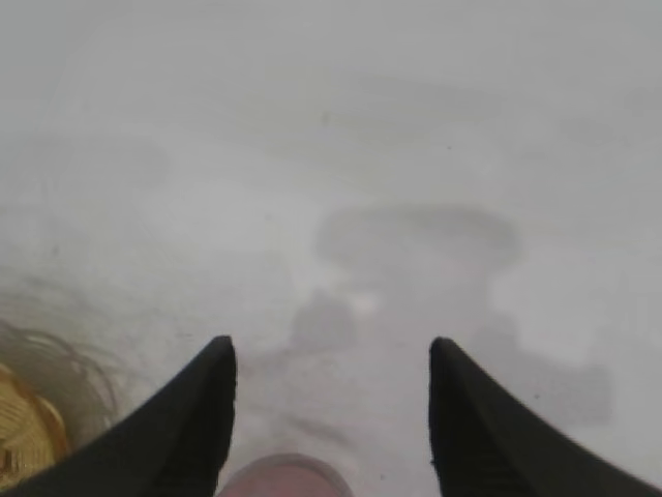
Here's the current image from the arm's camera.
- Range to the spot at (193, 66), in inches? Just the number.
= 9.5
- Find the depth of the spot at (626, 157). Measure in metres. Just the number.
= 0.208
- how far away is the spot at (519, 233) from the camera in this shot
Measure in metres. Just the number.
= 0.211
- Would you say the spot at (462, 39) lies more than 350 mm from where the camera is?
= No.
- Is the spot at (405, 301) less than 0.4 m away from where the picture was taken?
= Yes.
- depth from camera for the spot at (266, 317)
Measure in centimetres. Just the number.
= 22.3
